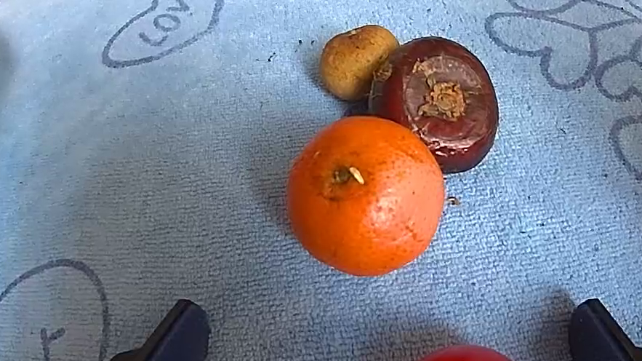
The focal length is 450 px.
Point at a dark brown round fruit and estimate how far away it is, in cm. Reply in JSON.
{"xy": [432, 85], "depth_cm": 12.6}
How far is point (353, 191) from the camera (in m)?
0.10
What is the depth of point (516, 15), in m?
0.19
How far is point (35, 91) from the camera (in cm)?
15.9
